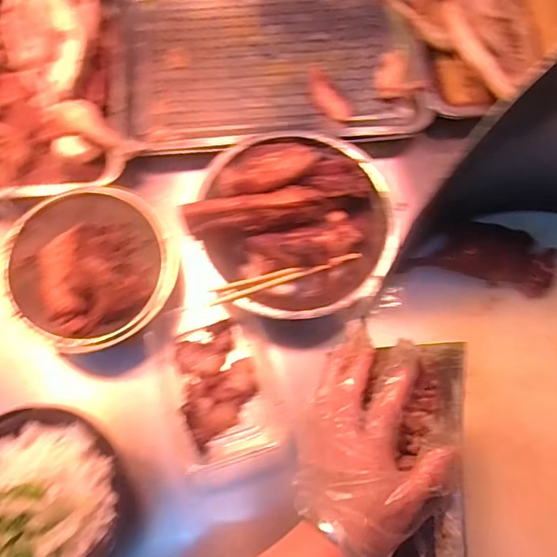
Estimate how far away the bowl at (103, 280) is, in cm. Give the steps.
Edges: (4, 270), (180, 270)
Actual span: about 19.1 cm
Span in the image = 180 - 4 = 176 px
Focal length: about 490 px
Distance = focal length * actual span / span in the image = 490 * 19.1 / 176 = 53.2 cm
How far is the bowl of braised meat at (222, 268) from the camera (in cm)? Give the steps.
Edges: (201, 242), (400, 241)
Actual span: about 22.0 cm
Span in the image = sqrt((400 - 201)^2 + (242 - 241)^2) = 199 px
Distance = focal length * actual span / span in the image = 490 * 22.0 / 199 = 54.2 cm
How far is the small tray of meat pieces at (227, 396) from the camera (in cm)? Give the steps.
Edges: (180, 306), (240, 483)
Actual span: about 20.0 cm
Span in the image = sqrt((240 - 180)^2 + (483 - 306)^2) = 187 px
Distance = focal length * actual span / span in the image = 490 * 20.0 / 187 = 52.4 cm
